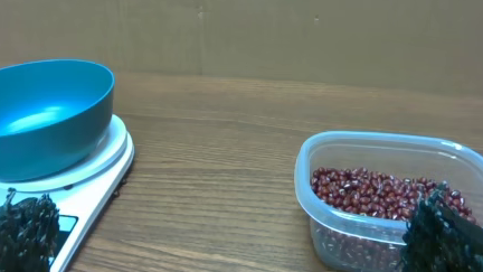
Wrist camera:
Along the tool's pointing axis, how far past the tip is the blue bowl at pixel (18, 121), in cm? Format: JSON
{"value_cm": 28.5}
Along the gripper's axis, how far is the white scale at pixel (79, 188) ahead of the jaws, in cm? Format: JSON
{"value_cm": 20.1}
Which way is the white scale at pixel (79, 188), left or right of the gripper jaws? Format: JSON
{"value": "left"}
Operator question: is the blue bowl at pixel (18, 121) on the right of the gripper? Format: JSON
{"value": false}
